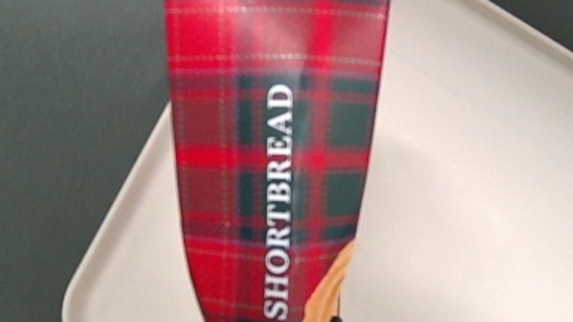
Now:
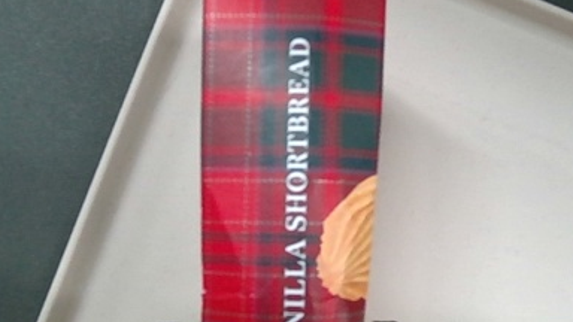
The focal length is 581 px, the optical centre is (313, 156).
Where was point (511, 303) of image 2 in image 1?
[442, 234]
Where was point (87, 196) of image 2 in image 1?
[150, 121]
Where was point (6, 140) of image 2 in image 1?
[96, 74]
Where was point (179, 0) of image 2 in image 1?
out of view
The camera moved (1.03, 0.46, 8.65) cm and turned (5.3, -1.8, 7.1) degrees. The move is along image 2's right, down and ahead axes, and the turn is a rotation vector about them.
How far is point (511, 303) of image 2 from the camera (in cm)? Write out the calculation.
In image 1: (442, 234)
Lens distortion: small
Without the rotation = (442, 234) rotated by (-5.3, 1.8, -7.1) degrees = (476, 272)
Shift in x = 476 - 511 = -35 px
Pixels from centre = 476 - 313 = 163 px
Depth = (focal length × move right - pixels from centre × move ahead) / shift = (581 × 1.03 - 163 × 8.65) / (-35) = (598.43 - 1409.95) / (-35) = -811.52 / (-35) = 23.2 cm
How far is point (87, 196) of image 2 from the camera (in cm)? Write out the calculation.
In image 1: (150, 121)
Lens distortion: small
Without the rotation = (150, 121) rotated by (-5.3, 1.8, -7.1) degrees = (170, 194)
Shift in x = 170 - 87 = 83 px
Pixels from centre = 170 - 313 = -143 px
Depth = (focal length × move right - pixels from centre × move ahead) / shift = (581 × 1.03 - (-143) × 8.65) / 83 = (598.43 - (-1236.95)) / 83 = 1835.38 / 83 = 22.1 cm
